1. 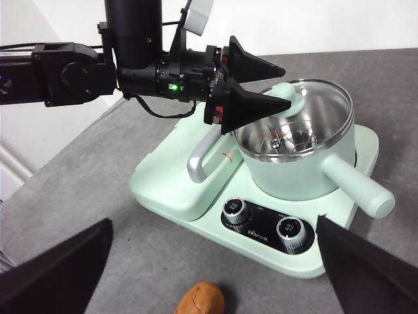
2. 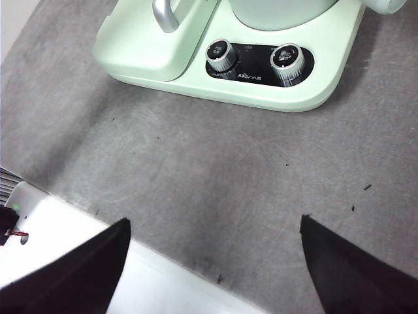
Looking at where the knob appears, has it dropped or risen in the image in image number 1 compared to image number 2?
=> Dropped
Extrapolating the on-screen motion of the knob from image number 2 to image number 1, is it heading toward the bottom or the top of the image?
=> The bottom
